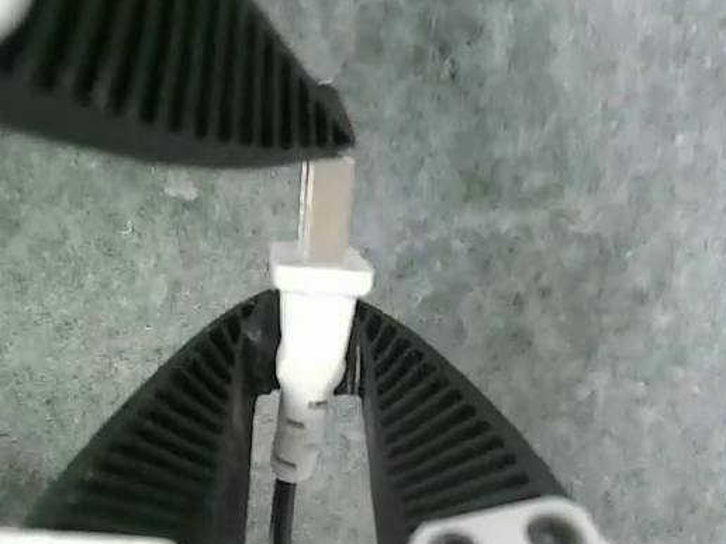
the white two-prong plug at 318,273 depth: 0.114 m
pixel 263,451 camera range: 0.216 m
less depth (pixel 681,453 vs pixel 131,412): Pixel 131,412
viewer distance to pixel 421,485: 0.090 m
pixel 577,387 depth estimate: 0.241 m
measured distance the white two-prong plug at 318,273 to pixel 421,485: 0.042 m
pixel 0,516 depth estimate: 0.198 m
